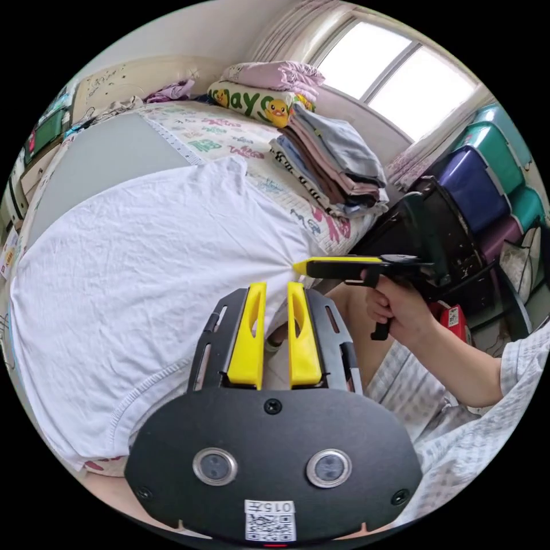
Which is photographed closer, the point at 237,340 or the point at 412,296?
the point at 237,340

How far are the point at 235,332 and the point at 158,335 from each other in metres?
0.117

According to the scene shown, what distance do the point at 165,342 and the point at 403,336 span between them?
265 millimetres

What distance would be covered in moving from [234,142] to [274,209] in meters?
0.378

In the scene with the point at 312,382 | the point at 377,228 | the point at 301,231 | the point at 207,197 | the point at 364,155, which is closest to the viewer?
the point at 312,382

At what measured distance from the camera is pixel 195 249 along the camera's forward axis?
190mm

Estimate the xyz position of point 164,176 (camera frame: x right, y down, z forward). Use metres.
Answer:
(-0.219, -0.202, 0.227)

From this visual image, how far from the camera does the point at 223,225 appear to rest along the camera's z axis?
0.747 ft

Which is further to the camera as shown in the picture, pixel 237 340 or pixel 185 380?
pixel 185 380

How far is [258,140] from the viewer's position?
0.513 meters

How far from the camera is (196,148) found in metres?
0.343

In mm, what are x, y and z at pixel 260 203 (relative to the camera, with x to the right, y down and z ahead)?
(-36, -164, 319)

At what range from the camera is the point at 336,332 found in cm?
8.1

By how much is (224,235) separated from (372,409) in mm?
239

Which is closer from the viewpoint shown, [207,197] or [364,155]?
[207,197]

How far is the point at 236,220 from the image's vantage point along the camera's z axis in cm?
24.5

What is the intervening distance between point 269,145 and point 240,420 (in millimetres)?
757

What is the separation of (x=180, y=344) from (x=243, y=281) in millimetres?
105

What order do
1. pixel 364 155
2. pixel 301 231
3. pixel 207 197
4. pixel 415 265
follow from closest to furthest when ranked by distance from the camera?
pixel 415 265 → pixel 207 197 → pixel 301 231 → pixel 364 155

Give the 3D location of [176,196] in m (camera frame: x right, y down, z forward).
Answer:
(-0.169, -0.139, 0.217)

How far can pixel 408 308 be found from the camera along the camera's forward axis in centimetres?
13.5

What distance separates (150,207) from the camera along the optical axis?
7.42 inches

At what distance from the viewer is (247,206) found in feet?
0.939
